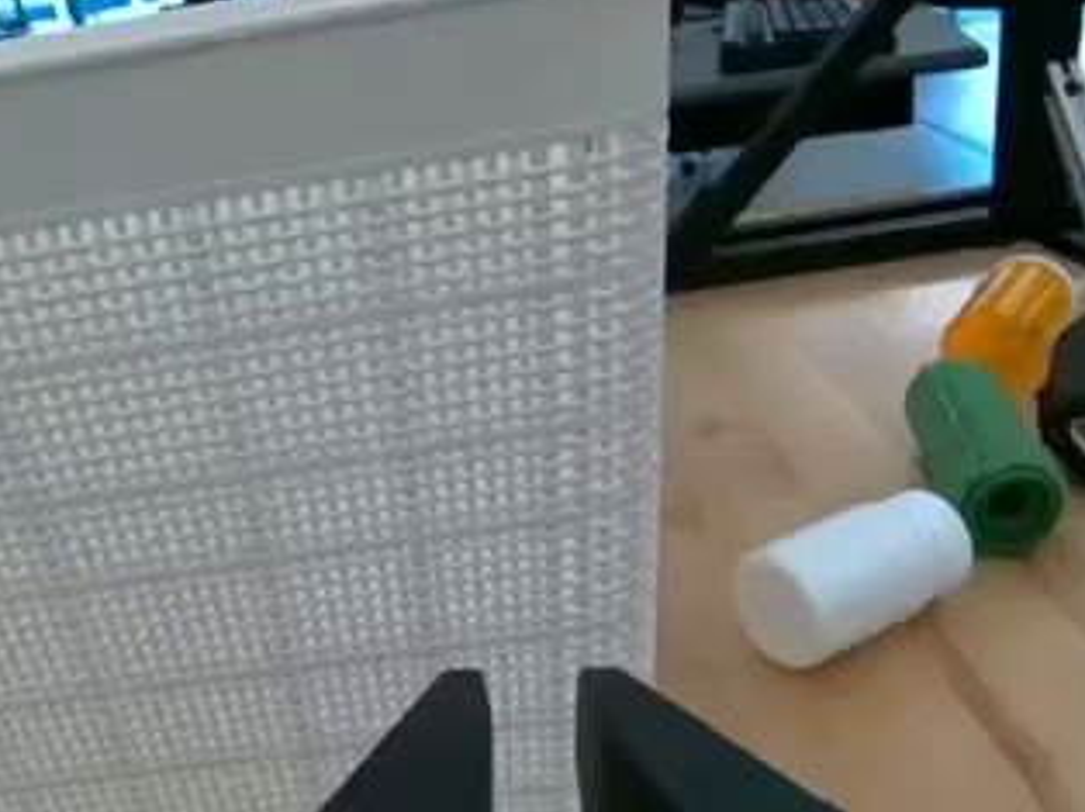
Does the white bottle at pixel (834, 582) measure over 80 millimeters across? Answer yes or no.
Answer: No
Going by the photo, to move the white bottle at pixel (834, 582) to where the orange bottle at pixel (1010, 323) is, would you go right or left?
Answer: right
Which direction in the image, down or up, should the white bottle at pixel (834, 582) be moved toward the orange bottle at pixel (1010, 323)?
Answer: up
